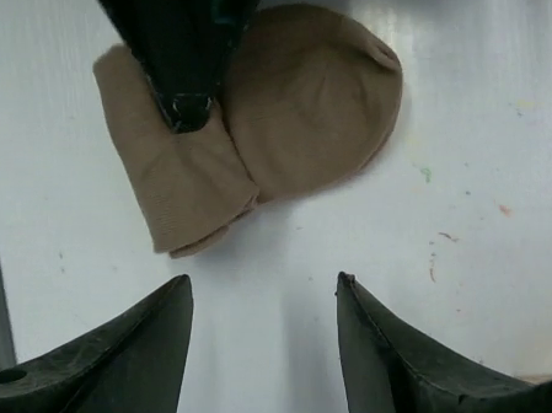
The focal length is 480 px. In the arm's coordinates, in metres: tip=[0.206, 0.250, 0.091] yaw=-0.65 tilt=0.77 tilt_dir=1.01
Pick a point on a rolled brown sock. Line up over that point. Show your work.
Rolled brown sock: at (306, 101)
Going straight down, the gripper lands at: (286, 247)
Gap right in the picture ≈ 0.011 m
Gap up in the picture ≈ 0.067 m
Picture right, in the arm's axes = (cos(yaw), sin(yaw)) = (cos(-0.65), sin(-0.65)) = (0.796, -0.605)
Picture up, in the arm's axes = (-sin(yaw), cos(yaw)) = (0.605, 0.796)
Move = gap right · picture right + gap up · picture up = 0.011 · (0.796, -0.605) + 0.067 · (0.605, 0.796) = (0.049, 0.047) m
Goal = tip + move = (0.206, 0.250) + (0.049, 0.047) = (0.255, 0.297) m
Distance to move = √(0.049² + 0.047²) = 0.068 m
Lined up already (within 0.02 m)? 0.068 ≥ 0.02, so no
